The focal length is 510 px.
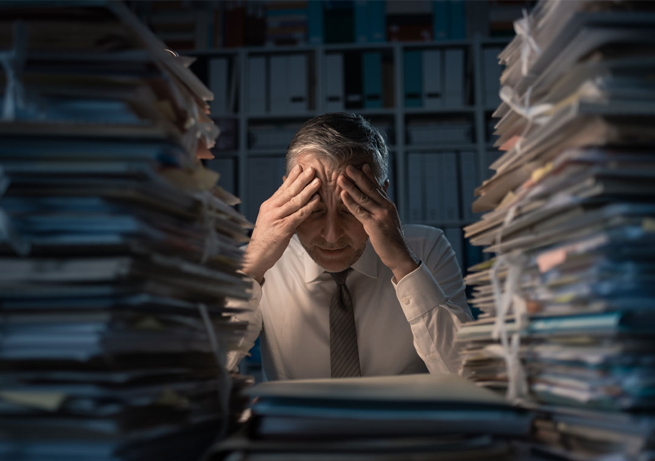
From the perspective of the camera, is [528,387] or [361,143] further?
[361,143]

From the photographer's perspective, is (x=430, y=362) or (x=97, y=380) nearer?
(x=97, y=380)

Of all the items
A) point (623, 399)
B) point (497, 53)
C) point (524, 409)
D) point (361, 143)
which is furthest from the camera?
point (497, 53)

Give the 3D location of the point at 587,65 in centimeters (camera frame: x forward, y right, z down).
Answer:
(42, 21, -14)

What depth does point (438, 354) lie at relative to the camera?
1204mm

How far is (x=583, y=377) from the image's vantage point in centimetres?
41

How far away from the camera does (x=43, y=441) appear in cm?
39

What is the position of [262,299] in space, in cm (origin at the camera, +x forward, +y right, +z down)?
(194, -25, 26)

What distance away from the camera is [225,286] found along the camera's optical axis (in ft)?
1.78

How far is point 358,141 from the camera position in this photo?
153 cm

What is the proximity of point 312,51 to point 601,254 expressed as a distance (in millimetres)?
3099

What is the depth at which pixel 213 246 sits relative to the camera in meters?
0.51

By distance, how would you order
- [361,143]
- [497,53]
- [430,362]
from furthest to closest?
[497,53] → [361,143] → [430,362]

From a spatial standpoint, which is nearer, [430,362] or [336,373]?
[430,362]

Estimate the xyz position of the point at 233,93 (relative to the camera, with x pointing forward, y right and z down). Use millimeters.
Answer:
(3256, -603, -874)

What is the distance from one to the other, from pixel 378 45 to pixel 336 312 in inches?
80.9

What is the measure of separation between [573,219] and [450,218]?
2.70m

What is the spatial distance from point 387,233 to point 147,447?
100cm

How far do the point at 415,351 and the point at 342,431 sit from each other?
4.53 ft

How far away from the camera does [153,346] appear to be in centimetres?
42

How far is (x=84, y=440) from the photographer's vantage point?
0.38 meters

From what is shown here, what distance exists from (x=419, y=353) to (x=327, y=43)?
251 cm

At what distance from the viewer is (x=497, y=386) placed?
0.56 meters
